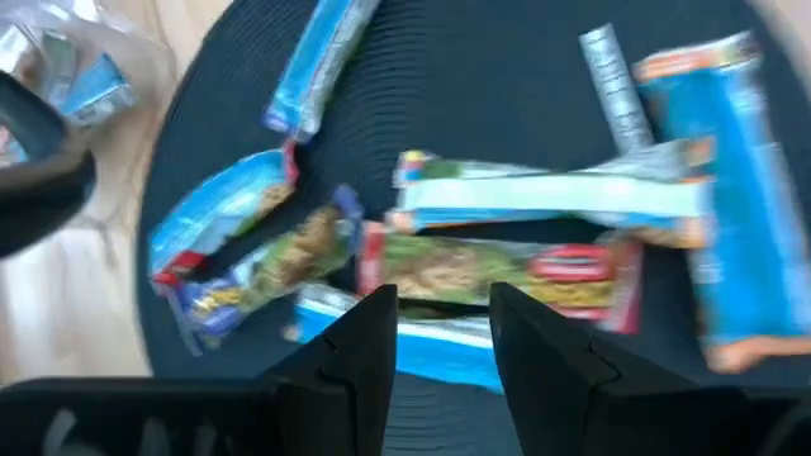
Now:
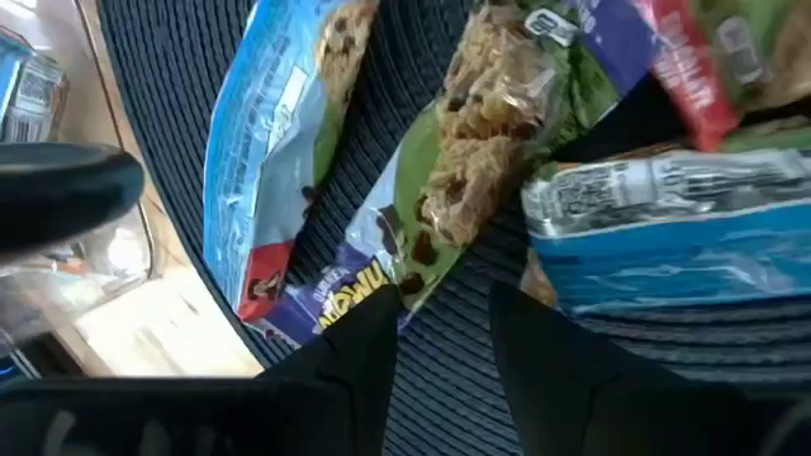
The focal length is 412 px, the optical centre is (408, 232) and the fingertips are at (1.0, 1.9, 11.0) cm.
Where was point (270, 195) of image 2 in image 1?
[210, 231]
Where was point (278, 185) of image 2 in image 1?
[216, 229]
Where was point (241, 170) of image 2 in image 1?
[204, 213]
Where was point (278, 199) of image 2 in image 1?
[212, 234]
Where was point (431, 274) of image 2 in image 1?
[259, 297]
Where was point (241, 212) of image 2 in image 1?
[190, 230]
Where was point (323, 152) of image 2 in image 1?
[245, 226]
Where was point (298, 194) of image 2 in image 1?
[223, 237]
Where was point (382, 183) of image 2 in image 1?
[261, 254]
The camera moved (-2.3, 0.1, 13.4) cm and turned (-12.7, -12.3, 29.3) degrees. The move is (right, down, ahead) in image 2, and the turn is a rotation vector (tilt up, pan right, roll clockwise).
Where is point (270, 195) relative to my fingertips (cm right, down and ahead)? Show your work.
In image 1: (210, 231)
Lens distortion: small
With the camera's turn undone = (210, 231) rotated by (12.7, 12.3, -29.3) degrees = (307, 215)
Shift in x = 307 - 270 = 37 px
Pixels from centre = 307 - 408 = -101 px
Depth = (focal length * move right - pixels from centre * move ahead) / shift = (412 * (-2.3) - (-101) * 13.4) / 37 = (-947.6 - (-1353.4)) / 37 = 405.8 / 37 = 11.0 cm
Right of the camera = (x - centre x) * depth / focal length = (270 - 408) * 11.0 / 412 = -3.7 cm
Down from the camera = (y - centre y) * depth / focal length = (195 - 232) * 11.0 / 412 = -1.0 cm
Offset = (right, down, depth) - fingertips = (-3.7, -1.0, 11.0) - (1.0, 1.9, 11.0) = (-4.7, -2.9, 0.0) cm
Between the fingers? no
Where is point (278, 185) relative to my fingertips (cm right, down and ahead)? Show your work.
In image 1: (216, 229)
Lens distortion: small, but the shift is too small to rely on once the turn is undone
Estimated depth ~ 11.6 cm
Right of the camera = (x - centre x) * depth / focal length = (278 - 408) * 11.6 / 412 = -3.7 cm
Down from the camera = (y - centre y) * depth / focal length = (185 - 232) * 11.6 / 412 = -1.3 cm
Offset = (right, down, depth) - fingertips = (-3.7, -1.3, 11.6) - (1.0, 1.9, 11.0) = (-4.7, -3.2, 0.6) cm
Between the fingers? no
